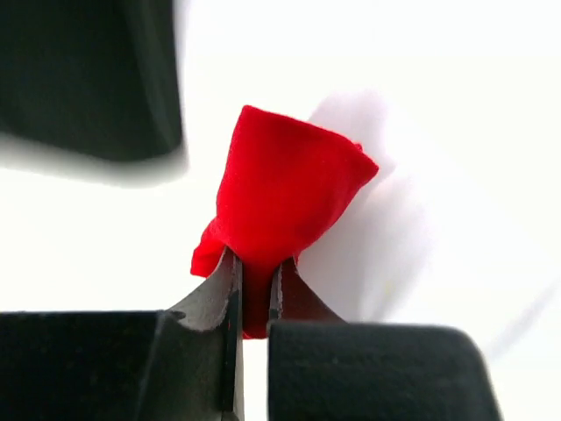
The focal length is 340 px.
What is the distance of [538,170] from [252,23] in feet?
0.508

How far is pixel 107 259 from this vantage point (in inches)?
7.40

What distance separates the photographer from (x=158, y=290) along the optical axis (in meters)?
0.183

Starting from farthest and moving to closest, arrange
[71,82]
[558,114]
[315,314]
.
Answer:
[71,82]
[558,114]
[315,314]

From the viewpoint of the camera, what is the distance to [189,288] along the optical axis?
180 millimetres

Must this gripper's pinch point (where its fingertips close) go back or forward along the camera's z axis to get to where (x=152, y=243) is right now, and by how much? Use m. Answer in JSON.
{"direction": "forward", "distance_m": 0.035}

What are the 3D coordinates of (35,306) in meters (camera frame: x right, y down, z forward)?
(-0.140, 0.054, 0.195)

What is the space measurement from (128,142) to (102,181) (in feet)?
0.086

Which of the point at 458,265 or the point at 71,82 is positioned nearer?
the point at 458,265

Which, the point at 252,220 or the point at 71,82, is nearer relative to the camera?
the point at 252,220

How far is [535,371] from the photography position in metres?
0.151

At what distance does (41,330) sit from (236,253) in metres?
0.091

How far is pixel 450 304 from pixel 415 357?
0.146 m

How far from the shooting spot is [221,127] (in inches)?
7.03

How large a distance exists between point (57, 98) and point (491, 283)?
0.243 meters

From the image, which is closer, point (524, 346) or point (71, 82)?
point (524, 346)

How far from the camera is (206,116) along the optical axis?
0.180 m

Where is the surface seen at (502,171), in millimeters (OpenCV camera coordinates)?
(102, -19, 155)

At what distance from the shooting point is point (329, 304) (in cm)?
16.7

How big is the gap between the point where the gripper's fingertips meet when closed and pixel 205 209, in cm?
4.8

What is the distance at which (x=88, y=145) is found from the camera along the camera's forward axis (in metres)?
0.191

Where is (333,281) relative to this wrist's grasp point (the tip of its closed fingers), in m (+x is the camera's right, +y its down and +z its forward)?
(0.032, 0.016, 0.018)

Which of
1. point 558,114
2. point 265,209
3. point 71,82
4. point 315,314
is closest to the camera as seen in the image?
point 315,314

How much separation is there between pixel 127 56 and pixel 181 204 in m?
0.086

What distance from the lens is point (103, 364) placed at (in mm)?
31

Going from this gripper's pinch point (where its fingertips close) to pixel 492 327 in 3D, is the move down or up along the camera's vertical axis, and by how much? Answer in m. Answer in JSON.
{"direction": "down", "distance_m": 0.035}

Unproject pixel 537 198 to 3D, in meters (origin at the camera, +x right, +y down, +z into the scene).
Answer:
(0.116, -0.006, 0.153)
